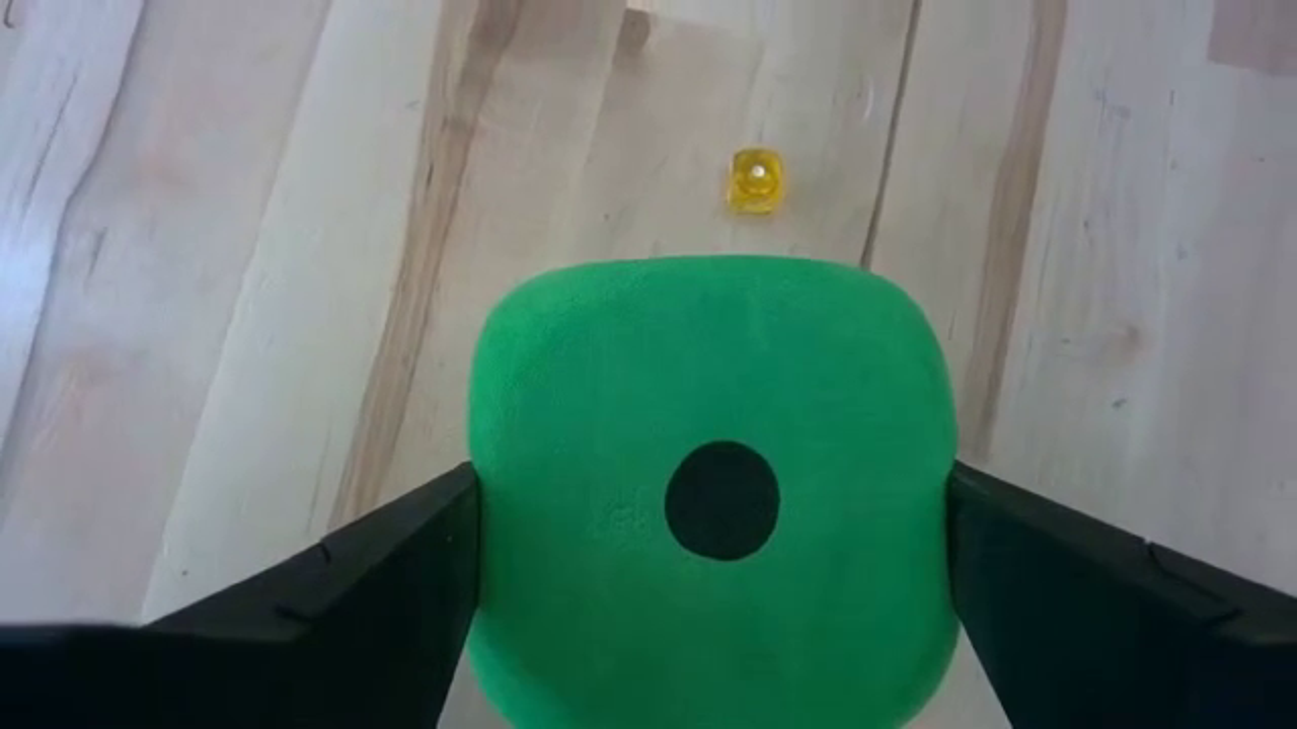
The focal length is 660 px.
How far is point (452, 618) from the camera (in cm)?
8.8
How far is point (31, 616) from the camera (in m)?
0.178
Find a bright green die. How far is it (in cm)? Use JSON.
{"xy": [710, 505], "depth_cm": 9.7}
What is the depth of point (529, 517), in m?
0.097
